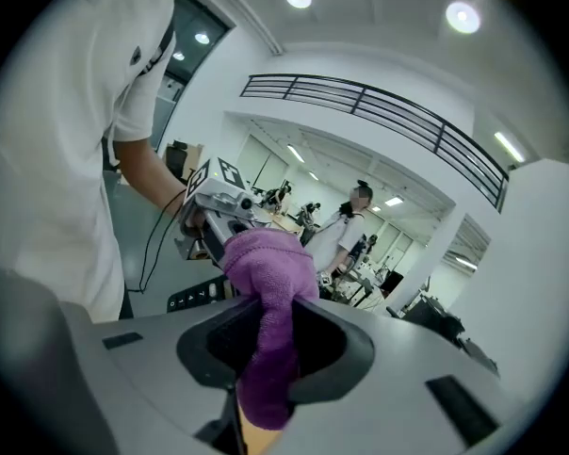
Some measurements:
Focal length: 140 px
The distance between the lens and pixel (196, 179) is 0.18 meters.
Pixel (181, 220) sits 0.17 meters from the camera.
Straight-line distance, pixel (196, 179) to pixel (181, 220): 0.06 meters.
